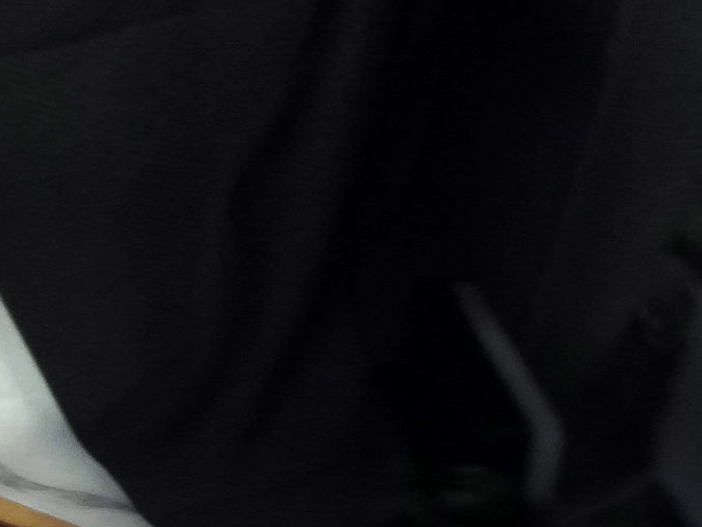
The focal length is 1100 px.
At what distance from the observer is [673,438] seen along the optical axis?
0.546 feet

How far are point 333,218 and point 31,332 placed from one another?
52 millimetres

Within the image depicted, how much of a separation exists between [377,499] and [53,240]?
3.71 inches

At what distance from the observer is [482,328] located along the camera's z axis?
0.141 metres

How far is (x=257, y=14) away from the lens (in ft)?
0.511

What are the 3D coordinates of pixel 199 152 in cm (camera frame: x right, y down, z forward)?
(-2.3, -1.6, 16.4)

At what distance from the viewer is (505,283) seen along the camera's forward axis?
162 millimetres

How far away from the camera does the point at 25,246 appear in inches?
6.35

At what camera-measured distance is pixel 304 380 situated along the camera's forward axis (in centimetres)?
19.9

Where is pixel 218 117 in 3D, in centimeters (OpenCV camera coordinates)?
(-2.0, -2.1, 16.2)

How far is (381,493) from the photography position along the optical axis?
22.3 centimetres

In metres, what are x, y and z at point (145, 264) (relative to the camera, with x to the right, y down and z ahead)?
(-0.032, 0.000, 0.171)

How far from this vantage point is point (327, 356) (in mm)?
198

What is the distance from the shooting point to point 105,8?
144mm
